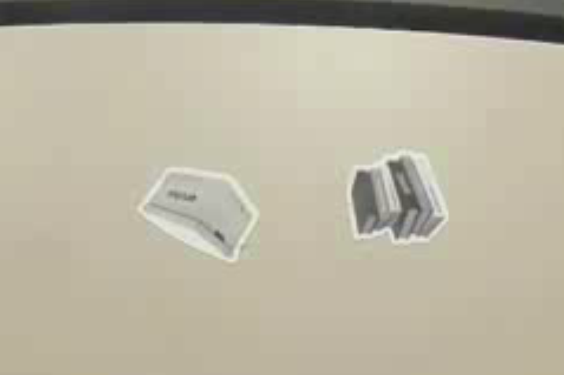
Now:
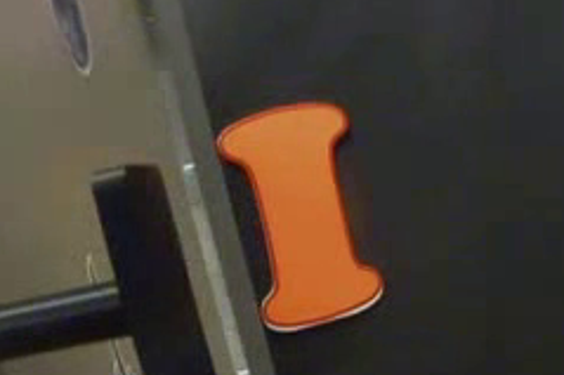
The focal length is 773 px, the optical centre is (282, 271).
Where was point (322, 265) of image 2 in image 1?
out of view
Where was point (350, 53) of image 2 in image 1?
out of view
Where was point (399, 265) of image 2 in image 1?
out of view
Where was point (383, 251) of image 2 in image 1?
out of view
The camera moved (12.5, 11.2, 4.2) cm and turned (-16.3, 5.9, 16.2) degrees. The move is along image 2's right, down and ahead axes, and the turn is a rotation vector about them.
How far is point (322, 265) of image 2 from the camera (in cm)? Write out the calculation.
Match in image 1: out of view, so can't triangulate
Depth ≈ 115.6 cm
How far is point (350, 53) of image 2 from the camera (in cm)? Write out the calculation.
Match in image 1: out of view, so can't triangulate
Depth ≈ 114.2 cm
